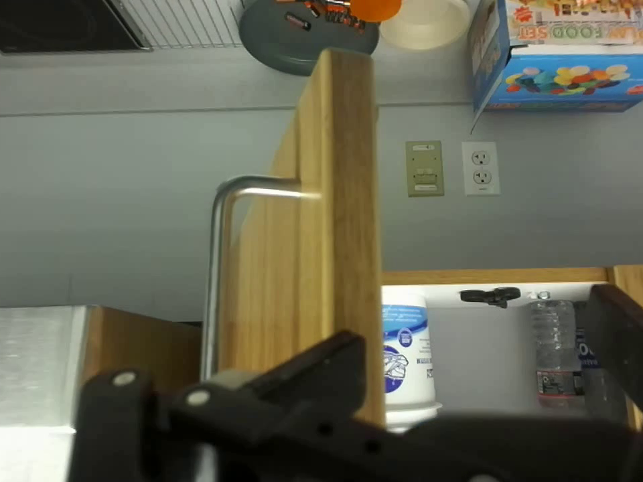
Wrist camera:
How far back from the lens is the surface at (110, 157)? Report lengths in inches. The camera is 41.1 in from the surface at (110, 157).
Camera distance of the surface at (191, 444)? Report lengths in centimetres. Around 9.2 cm.
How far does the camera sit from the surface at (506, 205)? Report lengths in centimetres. About 93.7 cm.
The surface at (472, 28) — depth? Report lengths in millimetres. I'd estimate 896 mm.
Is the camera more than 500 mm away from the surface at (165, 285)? Yes
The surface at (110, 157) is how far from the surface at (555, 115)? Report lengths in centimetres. Estimated: 91.5 cm.
